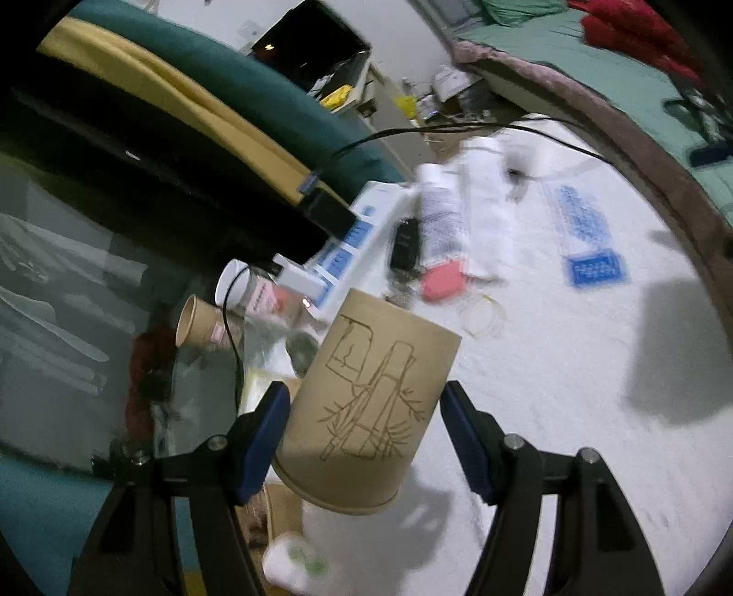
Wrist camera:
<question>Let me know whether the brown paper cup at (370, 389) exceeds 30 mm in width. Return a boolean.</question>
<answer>true</answer>
